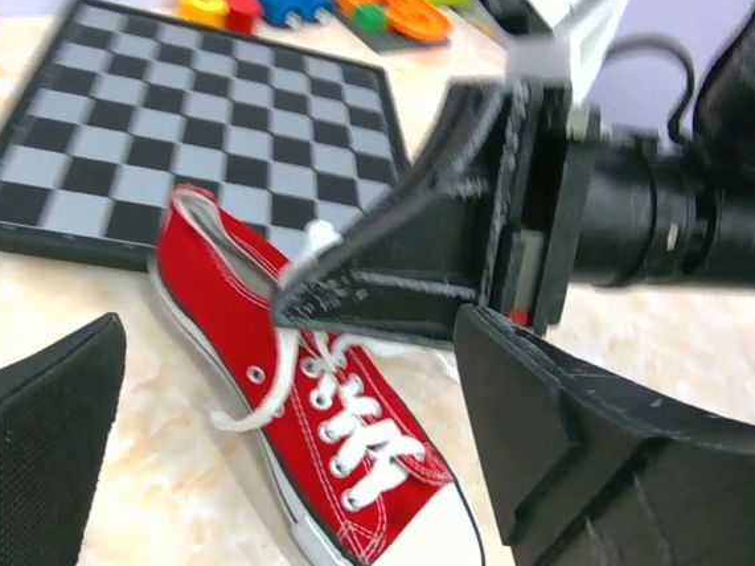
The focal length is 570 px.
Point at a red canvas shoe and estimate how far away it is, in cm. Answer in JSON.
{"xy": [364, 480], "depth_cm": 26.0}
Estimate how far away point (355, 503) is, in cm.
25.9
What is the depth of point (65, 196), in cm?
36.8
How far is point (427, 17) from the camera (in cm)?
72.1
